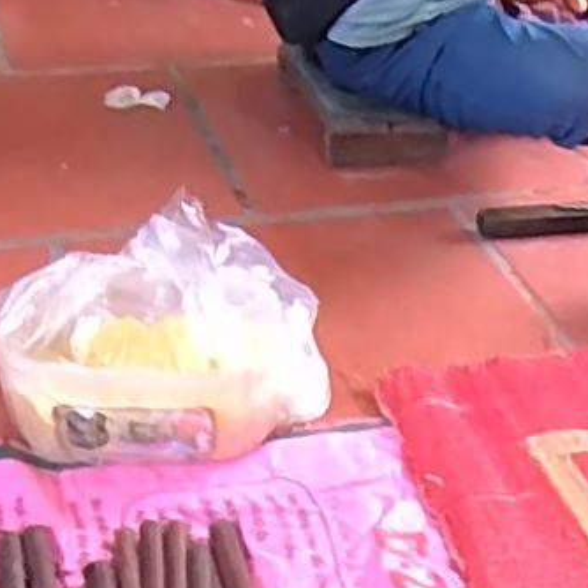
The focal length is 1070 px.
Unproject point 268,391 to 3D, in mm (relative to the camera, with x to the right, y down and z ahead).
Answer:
(-23, 89, 966)

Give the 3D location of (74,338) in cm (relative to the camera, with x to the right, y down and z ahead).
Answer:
(-18.9, 4.0, 93.9)

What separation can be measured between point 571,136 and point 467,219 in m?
0.174

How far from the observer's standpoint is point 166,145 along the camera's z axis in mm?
1554

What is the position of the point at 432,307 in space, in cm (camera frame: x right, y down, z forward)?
(15.6, 1.6, 120.1)

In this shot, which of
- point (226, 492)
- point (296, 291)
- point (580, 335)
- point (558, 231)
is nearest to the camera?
point (226, 492)

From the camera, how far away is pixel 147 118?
1.612 meters

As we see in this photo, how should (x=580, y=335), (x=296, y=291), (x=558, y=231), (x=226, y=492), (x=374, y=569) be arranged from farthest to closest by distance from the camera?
1. (x=558, y=231)
2. (x=580, y=335)
3. (x=296, y=291)
4. (x=226, y=492)
5. (x=374, y=569)

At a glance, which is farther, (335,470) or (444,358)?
(444,358)

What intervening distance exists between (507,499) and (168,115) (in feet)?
2.950

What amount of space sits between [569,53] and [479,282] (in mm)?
288

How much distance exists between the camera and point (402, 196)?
143.7 centimetres

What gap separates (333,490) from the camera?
0.929 m

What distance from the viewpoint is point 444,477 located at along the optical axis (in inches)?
36.93

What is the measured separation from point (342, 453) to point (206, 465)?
0.407 feet

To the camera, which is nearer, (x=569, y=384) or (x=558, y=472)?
(x=558, y=472)

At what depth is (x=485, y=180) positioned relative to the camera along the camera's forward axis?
149.7 cm

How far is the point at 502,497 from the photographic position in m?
0.919

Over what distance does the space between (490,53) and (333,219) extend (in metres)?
0.279

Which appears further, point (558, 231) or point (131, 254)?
point (558, 231)

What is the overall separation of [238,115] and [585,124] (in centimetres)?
60.6

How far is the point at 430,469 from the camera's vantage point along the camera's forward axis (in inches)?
37.41

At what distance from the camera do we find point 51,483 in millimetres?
924
